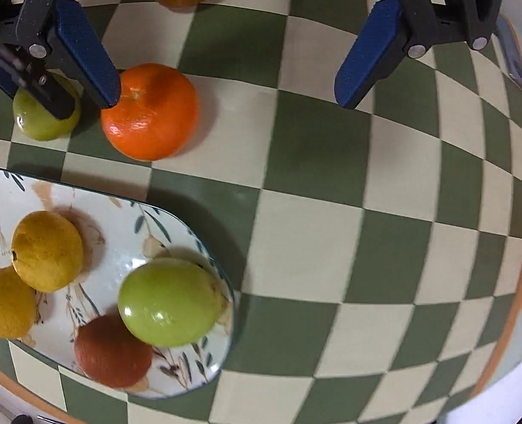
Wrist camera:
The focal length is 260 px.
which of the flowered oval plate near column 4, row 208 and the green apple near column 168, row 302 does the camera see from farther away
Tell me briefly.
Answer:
The flowered oval plate is the farther one.
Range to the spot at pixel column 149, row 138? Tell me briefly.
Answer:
133 millimeters from the camera.
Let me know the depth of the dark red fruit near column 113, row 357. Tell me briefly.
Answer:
125 millimeters, roughly.
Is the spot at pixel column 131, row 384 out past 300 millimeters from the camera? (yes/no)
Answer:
No
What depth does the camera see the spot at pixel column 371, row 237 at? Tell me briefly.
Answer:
Estimated at 194 millimeters.
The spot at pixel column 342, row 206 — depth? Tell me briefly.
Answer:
Approximately 190 millimeters.
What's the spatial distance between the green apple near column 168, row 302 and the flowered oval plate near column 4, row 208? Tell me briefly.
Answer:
About 190 millimeters, straight-line.
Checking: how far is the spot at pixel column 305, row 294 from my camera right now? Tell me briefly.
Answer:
191 millimeters.
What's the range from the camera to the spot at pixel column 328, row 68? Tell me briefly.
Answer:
It's about 183 millimeters away.
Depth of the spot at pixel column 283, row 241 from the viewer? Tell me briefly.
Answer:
Roughly 187 millimeters.
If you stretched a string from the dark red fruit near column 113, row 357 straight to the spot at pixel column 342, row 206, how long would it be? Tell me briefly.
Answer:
approx 188 millimeters
